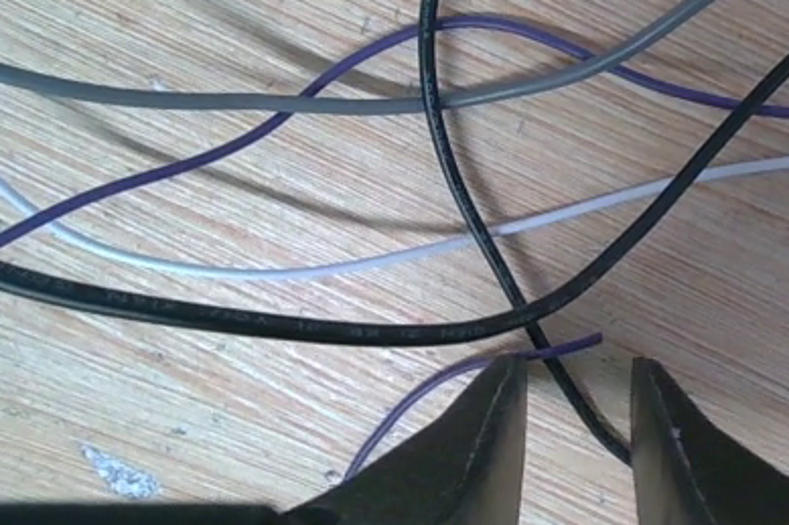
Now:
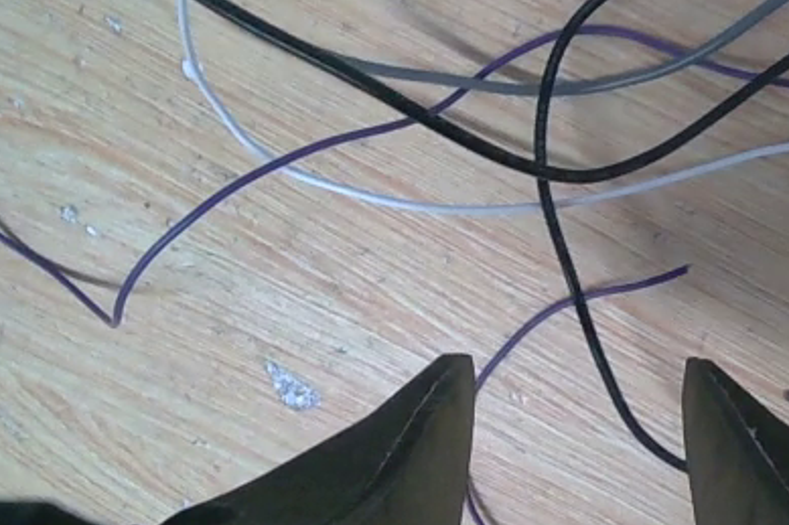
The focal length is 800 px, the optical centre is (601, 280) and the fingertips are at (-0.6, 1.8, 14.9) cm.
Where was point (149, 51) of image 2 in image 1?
out of view
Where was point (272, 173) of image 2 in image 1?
[54, 221]
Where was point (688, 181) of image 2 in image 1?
[603, 215]
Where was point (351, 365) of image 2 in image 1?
[195, 448]
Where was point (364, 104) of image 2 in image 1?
[163, 126]
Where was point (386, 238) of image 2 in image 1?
[218, 296]
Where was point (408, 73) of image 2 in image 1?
[218, 91]
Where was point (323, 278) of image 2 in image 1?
[142, 347]
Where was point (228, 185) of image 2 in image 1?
out of view
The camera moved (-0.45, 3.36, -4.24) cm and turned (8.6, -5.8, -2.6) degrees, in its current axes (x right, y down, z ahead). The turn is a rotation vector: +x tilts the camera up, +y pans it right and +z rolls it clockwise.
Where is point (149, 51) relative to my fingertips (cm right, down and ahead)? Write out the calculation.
Match in image 1: out of view, so can't triangulate
Depth ≈ 19.6 cm
Right of the camera ≈ -11.2 cm
Down from the camera ≈ -5.7 cm
From the fingertips = (right, down, depth) - fingertips = (-11.2, -5.7, 19.6) - (-0.6, 1.8, 14.9) = (-10.6, -7.5, 4.7) cm
If I closed now, would that point be between the fingertips? no
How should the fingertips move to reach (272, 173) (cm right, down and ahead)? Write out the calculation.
Match in image 1: (54, 221)
Lens distortion: small
Corrected for the turn = (54, 221) rotated by (-8.6, 5.8, 2.6) degrees = (167, 320)
Parallax in y = 320 - 173 = 147 px
Pixels from centre = 320 - 280 = 40 px
Depth = (focal length × move down - pixels from centre × move ahead) / parallax = (800 × 3.36 - 40 × (-4.24)) / 147 = (2688 - (-169.6)) / 147 = 2857.6 / 147 = 19.4 cm
Right of the camera = (x - centre x) × depth / focal length = (272 - 601) × 19.4 / 800 = -8.0 cm
Down from the camera = (y - centre y) × depth / focal length = (173 - 280) × 19.4 / 800 = -2.6 cm
From the fingertips = (right, down, depth) - fingertips = (-8.0, -2.6, 19.4) - (-0.6, 1.8, 14.9) = (-7.4, -4.4, 4.5) cm
If I closed now, would that point be between the fingertips? no
